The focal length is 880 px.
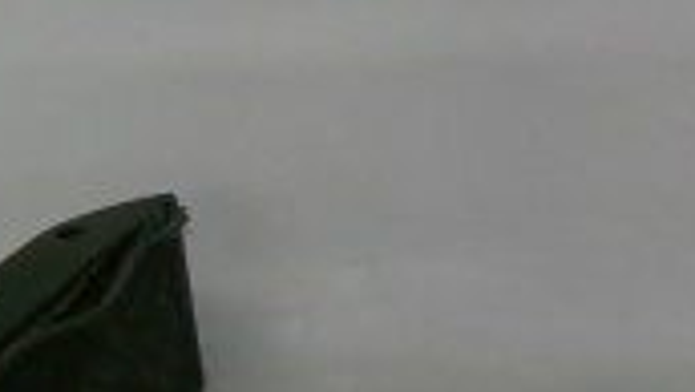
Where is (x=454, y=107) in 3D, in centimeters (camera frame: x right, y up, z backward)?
(1.4, 1.1, -11.0)

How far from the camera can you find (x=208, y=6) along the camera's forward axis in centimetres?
12.5

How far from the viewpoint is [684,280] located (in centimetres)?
9.1

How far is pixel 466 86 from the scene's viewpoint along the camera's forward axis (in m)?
0.111

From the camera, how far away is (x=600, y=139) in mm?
102

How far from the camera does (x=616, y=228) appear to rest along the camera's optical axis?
0.317ft

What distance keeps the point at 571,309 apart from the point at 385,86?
39 millimetres

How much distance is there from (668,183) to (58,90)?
79 millimetres

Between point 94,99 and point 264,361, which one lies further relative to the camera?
point 94,99

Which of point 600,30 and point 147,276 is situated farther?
point 600,30

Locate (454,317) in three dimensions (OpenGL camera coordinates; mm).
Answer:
(11, -12, -89)

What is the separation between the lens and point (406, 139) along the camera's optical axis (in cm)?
11.0

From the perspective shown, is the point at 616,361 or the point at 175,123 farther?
the point at 175,123

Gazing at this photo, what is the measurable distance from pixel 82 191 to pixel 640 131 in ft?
0.214

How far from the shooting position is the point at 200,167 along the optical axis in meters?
0.115

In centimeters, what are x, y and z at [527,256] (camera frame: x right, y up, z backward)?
(2.0, -0.7, -9.8)

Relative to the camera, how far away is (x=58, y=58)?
0.126m

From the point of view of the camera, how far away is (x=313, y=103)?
4.54 inches

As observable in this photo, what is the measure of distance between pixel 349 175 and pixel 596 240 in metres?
0.031

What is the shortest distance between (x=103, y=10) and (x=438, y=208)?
2.21 inches
